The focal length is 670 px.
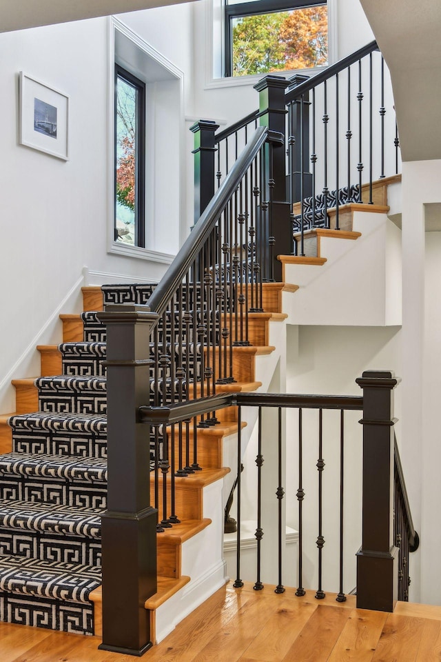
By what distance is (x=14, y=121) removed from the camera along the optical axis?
386 cm

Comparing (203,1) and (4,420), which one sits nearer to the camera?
(4,420)

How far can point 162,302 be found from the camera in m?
2.49

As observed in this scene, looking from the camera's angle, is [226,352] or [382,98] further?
[382,98]

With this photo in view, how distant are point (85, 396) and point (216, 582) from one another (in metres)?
1.23

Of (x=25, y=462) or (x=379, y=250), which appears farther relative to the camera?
(x=379, y=250)

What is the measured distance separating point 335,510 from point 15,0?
432 centimetres

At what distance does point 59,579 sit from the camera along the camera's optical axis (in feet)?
8.04

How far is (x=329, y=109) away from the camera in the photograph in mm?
6113

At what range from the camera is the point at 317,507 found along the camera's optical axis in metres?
5.62

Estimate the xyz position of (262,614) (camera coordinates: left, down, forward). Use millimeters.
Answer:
(-159, 1064, 2514)

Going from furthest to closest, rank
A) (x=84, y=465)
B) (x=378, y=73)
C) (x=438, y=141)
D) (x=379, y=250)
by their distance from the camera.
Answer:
(x=378, y=73)
(x=379, y=250)
(x=438, y=141)
(x=84, y=465)

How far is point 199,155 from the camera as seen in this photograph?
15.8 feet

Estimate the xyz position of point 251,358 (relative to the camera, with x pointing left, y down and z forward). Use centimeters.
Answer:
(-16, 14, 347)

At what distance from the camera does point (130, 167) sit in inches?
231

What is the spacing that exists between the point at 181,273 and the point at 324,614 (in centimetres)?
141

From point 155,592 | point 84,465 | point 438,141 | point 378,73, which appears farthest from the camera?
point 378,73

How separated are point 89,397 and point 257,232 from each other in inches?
61.4

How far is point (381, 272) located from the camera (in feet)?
14.4

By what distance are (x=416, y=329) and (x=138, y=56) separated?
131 inches

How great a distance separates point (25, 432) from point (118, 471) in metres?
1.28

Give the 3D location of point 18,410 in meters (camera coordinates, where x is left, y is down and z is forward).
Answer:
(1.13, 0.45, 3.75)

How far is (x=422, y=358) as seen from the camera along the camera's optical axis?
13.2 ft
